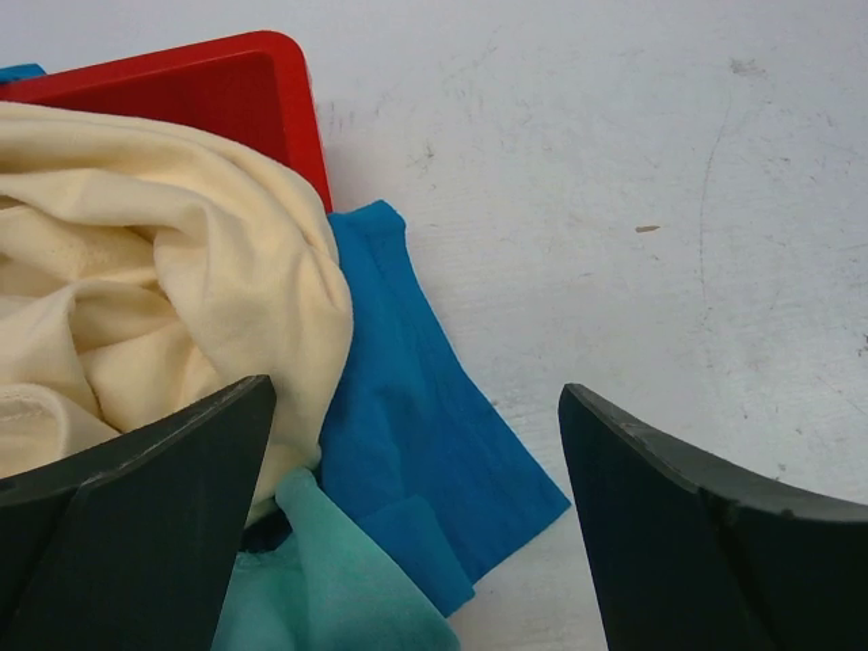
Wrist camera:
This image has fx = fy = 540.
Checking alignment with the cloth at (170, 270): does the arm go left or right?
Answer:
left
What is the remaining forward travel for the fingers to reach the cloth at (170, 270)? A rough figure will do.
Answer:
32mm
